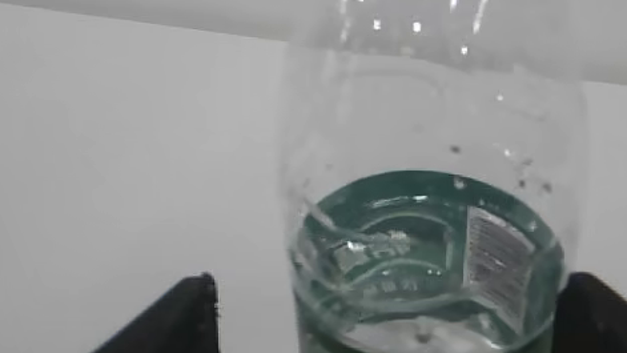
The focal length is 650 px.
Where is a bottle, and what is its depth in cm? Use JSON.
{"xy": [433, 120], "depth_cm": 33.9}
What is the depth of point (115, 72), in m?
0.381
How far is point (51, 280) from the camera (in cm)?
24.2
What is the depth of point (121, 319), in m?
0.227
